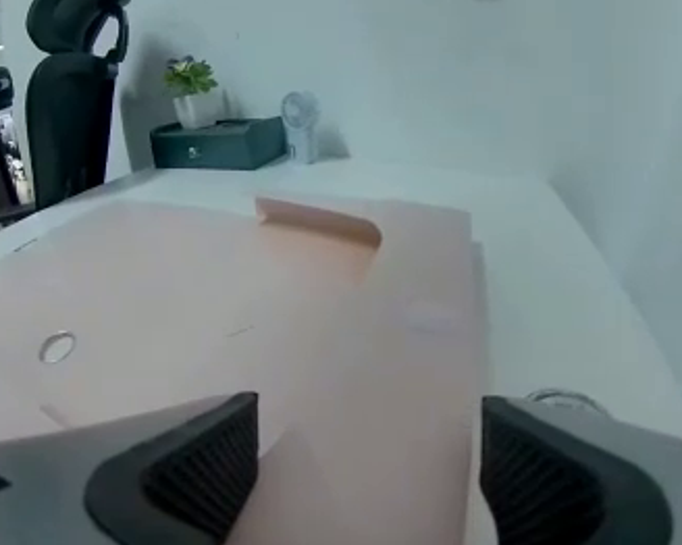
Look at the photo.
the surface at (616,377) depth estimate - 6.0 inches
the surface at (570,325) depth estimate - 7.7 inches
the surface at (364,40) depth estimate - 18.3 inches
